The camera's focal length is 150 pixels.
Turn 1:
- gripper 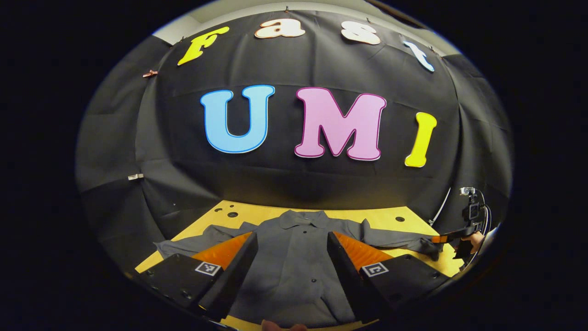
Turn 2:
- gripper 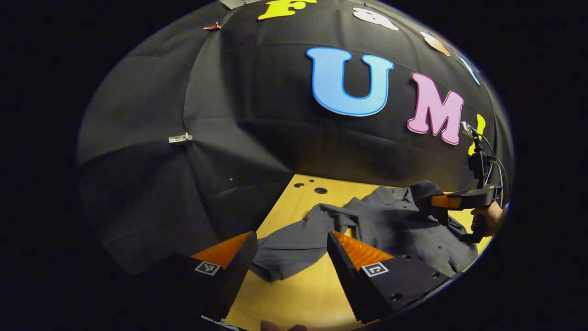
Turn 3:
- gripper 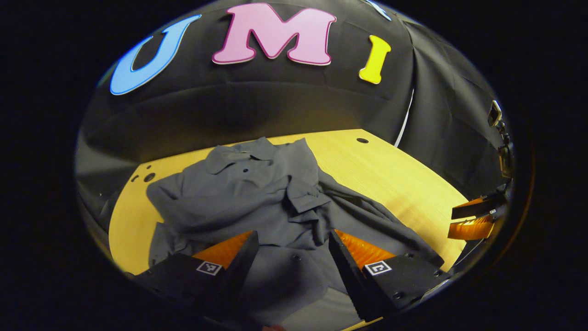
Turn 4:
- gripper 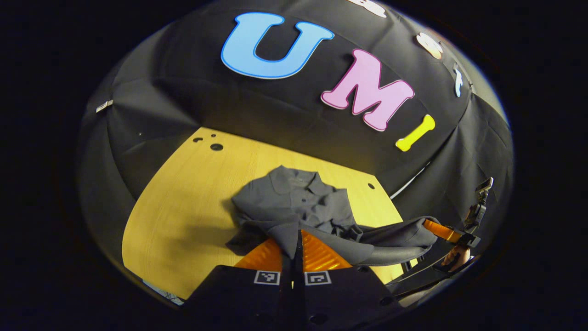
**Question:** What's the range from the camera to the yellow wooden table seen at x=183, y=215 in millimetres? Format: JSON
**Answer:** {"result_mm": 287}

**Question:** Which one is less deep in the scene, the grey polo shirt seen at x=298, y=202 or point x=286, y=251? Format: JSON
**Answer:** {"result": "point x=286, y=251"}

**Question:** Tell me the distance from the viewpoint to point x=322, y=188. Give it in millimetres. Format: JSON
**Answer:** {"result_mm": 586}

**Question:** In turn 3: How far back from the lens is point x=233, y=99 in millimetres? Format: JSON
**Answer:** {"result_mm": 366}

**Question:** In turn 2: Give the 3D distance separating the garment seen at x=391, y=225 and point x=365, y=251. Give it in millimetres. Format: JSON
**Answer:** {"result_mm": 398}

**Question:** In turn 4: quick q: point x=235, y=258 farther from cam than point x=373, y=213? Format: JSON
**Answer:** {"result": false}

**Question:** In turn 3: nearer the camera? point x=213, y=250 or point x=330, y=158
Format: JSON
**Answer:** {"result": "point x=213, y=250"}

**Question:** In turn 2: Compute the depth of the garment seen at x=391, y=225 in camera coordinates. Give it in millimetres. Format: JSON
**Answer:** {"result_mm": 370}

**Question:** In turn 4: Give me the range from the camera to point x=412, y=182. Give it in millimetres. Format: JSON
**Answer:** {"result_mm": 795}

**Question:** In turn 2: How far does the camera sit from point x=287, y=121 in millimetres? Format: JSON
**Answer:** {"result_mm": 553}

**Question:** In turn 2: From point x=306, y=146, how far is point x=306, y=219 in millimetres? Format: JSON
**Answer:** {"result_mm": 343}

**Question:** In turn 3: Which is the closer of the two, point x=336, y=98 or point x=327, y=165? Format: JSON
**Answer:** {"result": "point x=327, y=165"}

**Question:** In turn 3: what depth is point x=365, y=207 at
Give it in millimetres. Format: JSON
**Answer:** {"result_mm": 227}

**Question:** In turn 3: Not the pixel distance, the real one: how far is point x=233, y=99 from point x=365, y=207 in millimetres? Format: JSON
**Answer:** {"result_mm": 459}

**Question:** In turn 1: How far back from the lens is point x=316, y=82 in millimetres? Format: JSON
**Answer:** {"result_mm": 472}

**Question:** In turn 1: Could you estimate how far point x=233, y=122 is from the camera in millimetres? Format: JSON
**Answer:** {"result_mm": 552}

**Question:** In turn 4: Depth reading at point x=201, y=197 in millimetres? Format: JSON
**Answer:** {"result_mm": 356}

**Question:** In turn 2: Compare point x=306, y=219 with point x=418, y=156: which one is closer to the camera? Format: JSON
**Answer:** {"result": "point x=306, y=219"}

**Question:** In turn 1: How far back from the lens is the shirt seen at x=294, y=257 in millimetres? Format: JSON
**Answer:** {"result_mm": 402}

